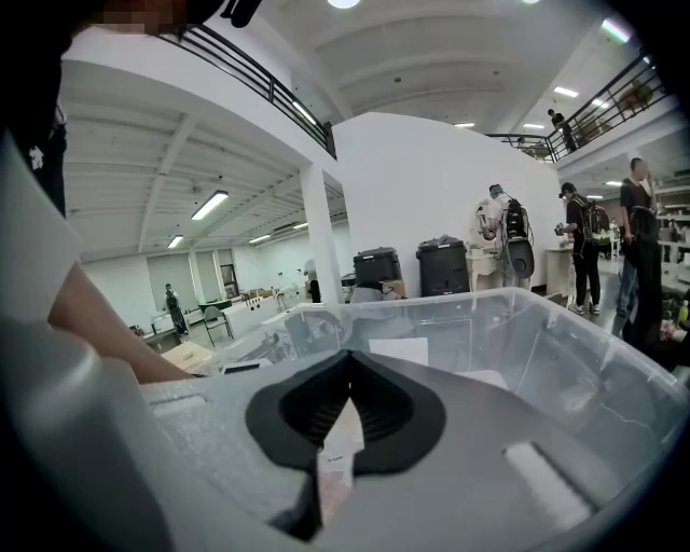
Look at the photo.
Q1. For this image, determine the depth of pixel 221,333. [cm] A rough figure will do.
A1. Depth: 333 cm.

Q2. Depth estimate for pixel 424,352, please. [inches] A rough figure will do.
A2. Close to 15 in.

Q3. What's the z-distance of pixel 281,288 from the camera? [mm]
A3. It's about 5804 mm away.

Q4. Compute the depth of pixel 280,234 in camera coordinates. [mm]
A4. Maybe 5153 mm.

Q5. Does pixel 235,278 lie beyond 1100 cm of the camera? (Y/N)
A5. N.

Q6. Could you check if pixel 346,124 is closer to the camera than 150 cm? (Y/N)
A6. N.

